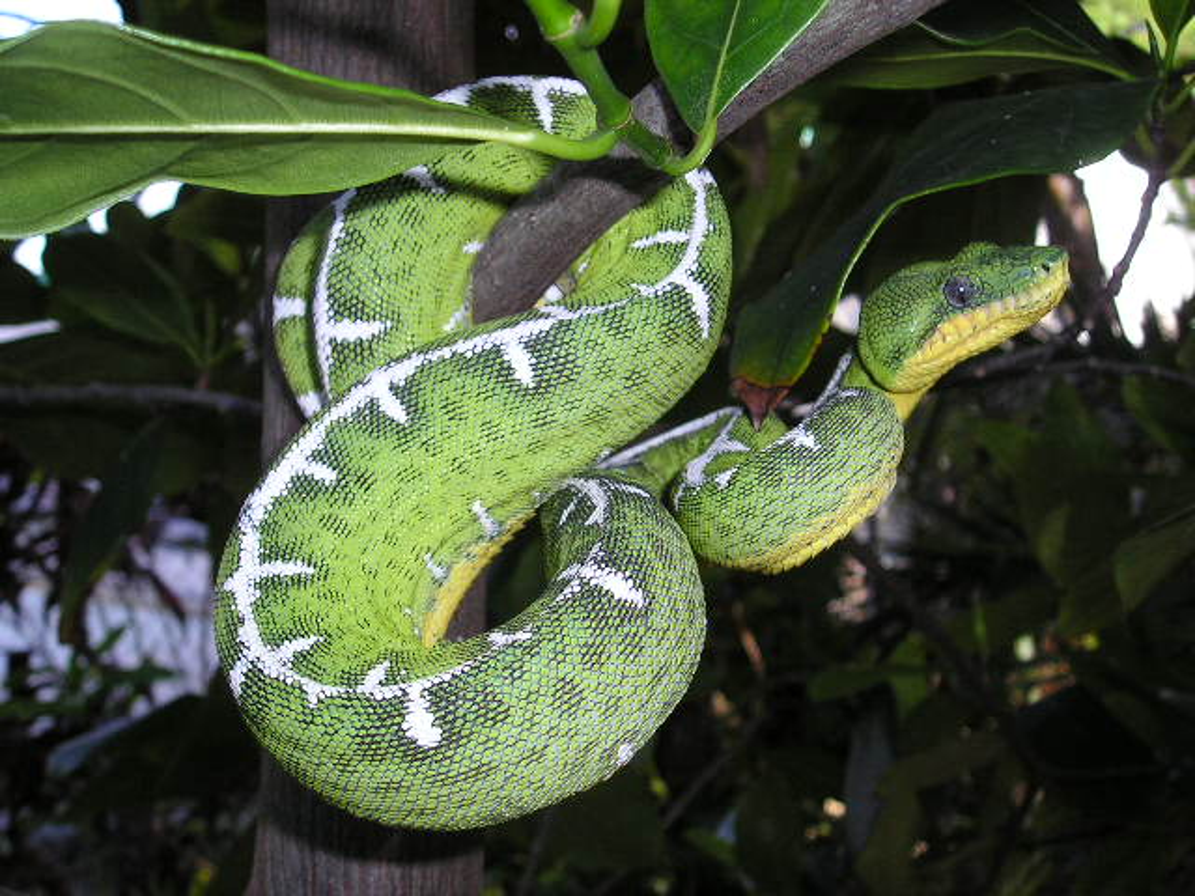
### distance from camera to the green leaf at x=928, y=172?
40.2 cm

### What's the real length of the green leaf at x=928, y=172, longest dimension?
13.0 cm

